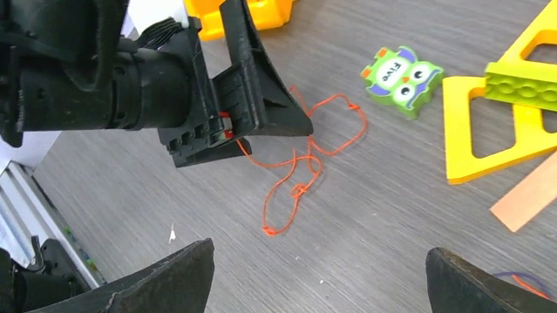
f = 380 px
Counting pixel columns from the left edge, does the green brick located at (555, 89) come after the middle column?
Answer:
yes
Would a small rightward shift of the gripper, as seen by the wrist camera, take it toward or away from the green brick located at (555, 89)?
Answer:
toward
